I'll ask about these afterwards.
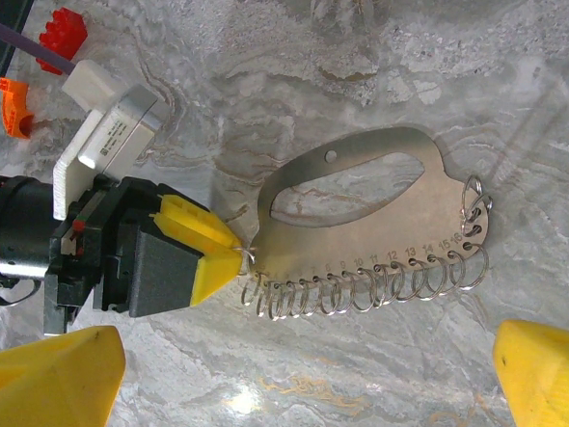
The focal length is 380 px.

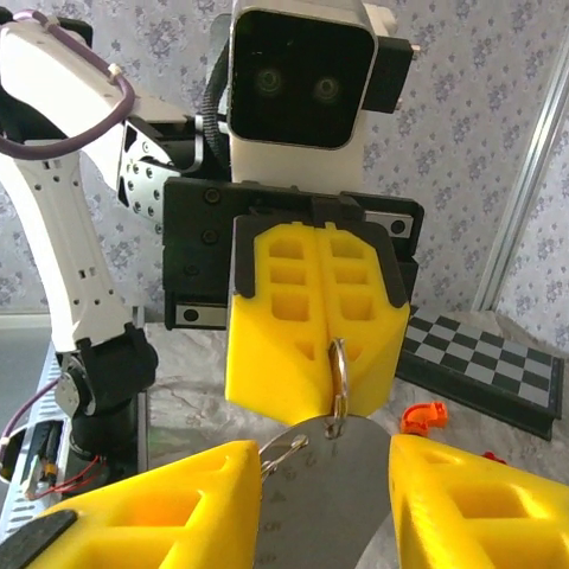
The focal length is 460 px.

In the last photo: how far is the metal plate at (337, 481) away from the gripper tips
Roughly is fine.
Around 1 inch
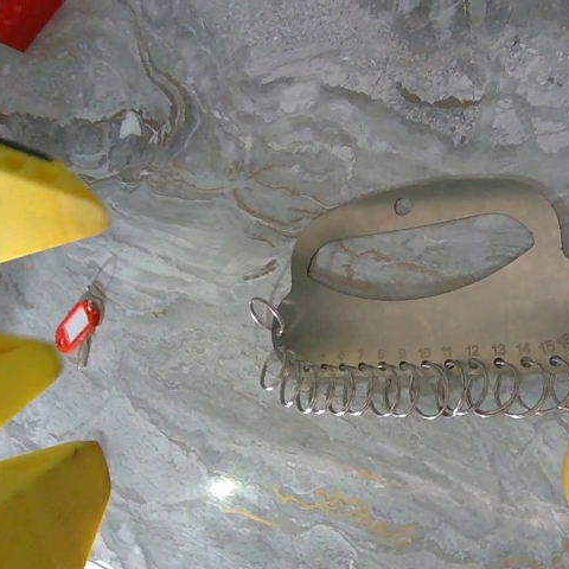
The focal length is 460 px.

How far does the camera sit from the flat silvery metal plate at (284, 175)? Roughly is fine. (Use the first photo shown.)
Around 10 inches
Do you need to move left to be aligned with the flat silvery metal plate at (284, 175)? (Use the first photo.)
Yes
